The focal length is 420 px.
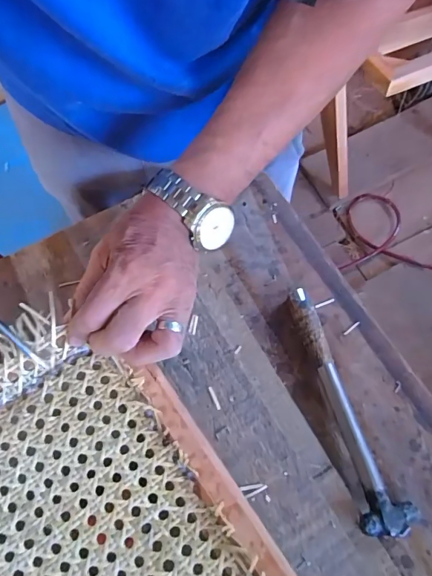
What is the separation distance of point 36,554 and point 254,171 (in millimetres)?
320

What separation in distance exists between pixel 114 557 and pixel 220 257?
31.1 cm

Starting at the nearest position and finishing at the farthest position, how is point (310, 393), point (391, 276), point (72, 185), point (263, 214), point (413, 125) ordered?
point (310, 393) < point (263, 214) < point (72, 185) < point (391, 276) < point (413, 125)

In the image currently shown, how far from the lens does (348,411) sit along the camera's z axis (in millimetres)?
402

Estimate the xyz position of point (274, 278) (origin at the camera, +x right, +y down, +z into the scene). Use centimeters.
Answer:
(6.7, -1.1, 47.9)

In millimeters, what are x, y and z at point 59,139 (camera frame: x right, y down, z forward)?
(-199, -187, 527)

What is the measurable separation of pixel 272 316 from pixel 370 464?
0.17 metres

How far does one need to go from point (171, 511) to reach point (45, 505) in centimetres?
9.0

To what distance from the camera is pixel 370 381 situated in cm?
43.3

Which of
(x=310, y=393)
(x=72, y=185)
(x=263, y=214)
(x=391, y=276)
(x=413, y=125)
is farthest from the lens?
(x=413, y=125)

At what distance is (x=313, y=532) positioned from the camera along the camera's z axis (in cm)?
31.8

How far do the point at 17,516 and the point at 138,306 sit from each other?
16.9cm

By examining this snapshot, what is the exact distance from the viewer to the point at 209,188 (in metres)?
0.33

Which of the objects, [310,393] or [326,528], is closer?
[326,528]

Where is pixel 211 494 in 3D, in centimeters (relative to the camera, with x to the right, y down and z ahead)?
(-0.3, 14.4, 29.0)

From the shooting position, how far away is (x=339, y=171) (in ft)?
4.18

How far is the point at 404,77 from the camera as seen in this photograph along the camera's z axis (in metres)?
0.91

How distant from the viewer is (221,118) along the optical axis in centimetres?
32.3

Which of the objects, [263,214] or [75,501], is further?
[263,214]

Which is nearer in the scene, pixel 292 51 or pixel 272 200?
pixel 292 51

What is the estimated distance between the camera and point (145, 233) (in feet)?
1.02

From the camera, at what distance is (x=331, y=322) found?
45.7cm

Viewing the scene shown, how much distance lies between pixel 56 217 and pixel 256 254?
4.332 ft
